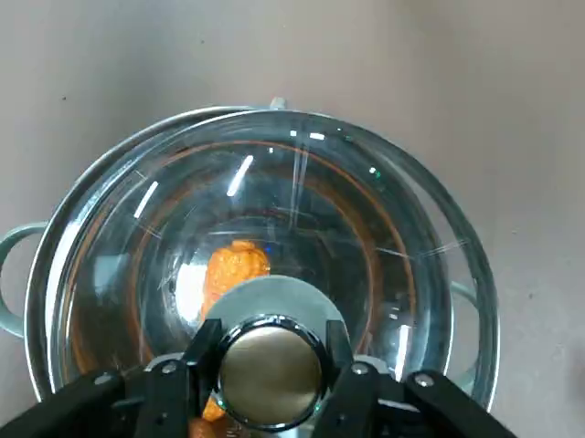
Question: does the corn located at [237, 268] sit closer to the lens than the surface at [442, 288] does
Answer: Nope

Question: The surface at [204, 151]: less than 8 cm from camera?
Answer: Nope

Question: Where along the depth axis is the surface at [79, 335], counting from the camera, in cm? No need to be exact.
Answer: It's roughly 19 cm from the lens.

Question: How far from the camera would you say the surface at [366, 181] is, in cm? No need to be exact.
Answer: The surface at [366, 181] sits about 20 cm away.

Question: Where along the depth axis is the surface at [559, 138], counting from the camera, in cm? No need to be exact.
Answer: Roughly 36 cm from the viewpoint.

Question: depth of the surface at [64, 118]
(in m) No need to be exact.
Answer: I'd estimate 0.33 m.

